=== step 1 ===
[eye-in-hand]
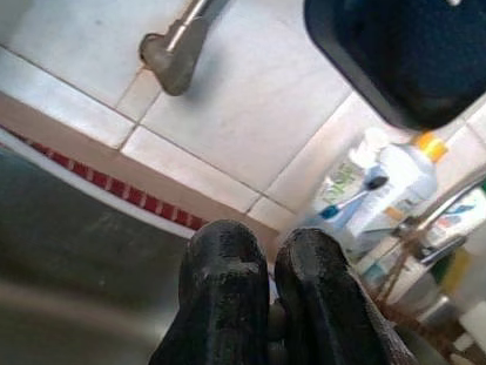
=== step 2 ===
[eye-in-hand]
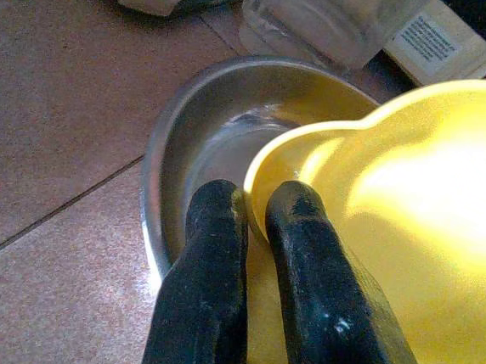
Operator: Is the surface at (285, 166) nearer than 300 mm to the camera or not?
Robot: yes
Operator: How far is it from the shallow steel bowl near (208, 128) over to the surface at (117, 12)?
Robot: about 88 mm
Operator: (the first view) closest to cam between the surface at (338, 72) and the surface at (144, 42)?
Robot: the surface at (144, 42)
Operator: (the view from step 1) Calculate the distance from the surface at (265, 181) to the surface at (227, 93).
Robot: about 138 mm
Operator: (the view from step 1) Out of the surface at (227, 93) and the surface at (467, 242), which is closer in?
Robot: the surface at (227, 93)
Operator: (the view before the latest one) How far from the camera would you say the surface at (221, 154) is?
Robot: about 559 mm
